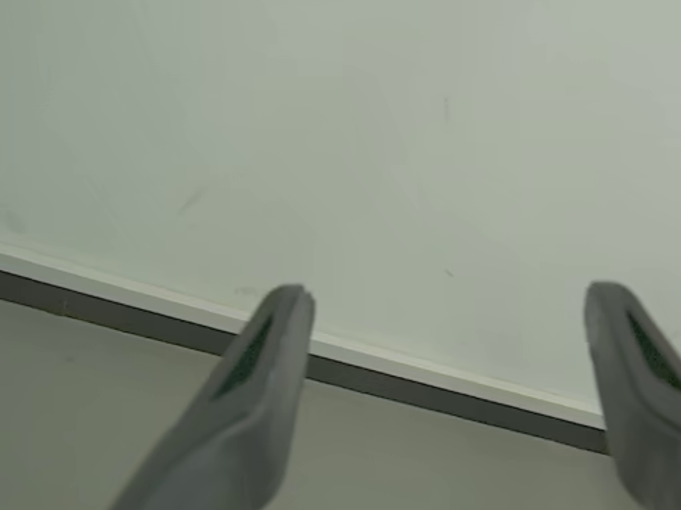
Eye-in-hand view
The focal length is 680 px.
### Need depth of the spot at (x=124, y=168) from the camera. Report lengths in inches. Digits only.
27

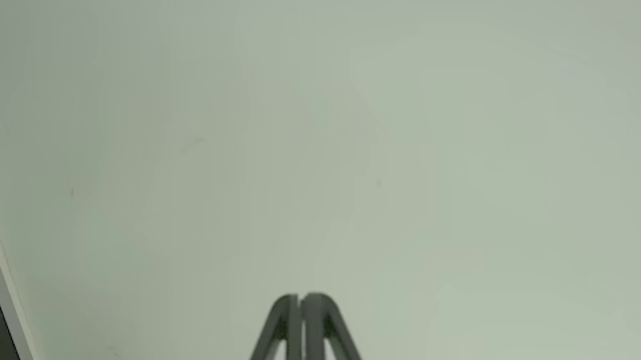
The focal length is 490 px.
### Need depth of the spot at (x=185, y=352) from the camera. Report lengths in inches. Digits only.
29

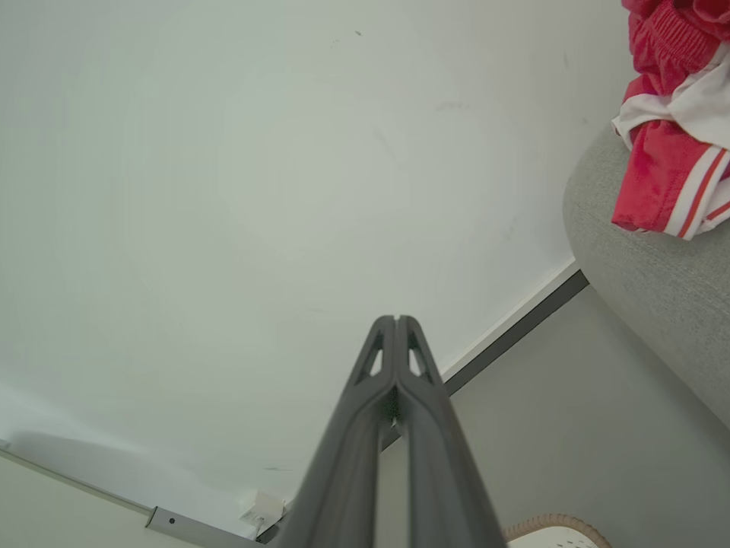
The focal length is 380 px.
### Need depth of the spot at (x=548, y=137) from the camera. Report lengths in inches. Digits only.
23

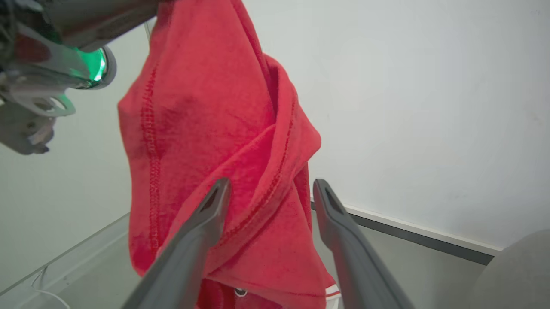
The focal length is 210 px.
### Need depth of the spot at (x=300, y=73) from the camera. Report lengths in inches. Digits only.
24

